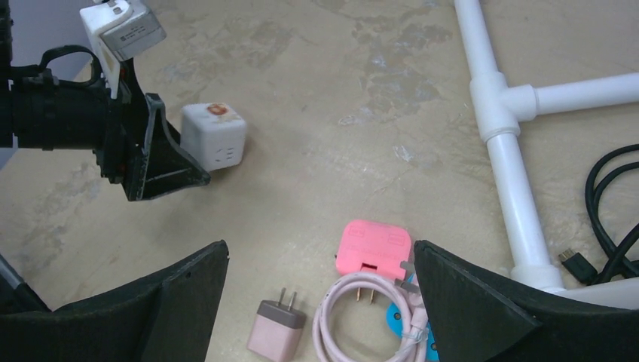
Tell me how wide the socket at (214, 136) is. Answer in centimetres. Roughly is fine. Probably around 7 centimetres.
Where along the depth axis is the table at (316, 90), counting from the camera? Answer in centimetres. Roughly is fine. About 41 centimetres from the camera.
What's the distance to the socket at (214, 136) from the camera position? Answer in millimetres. The socket at (214, 136) sits about 343 millimetres away.
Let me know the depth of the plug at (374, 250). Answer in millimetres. The depth is 300 millimetres.
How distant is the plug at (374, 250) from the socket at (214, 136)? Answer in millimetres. About 200 millimetres.
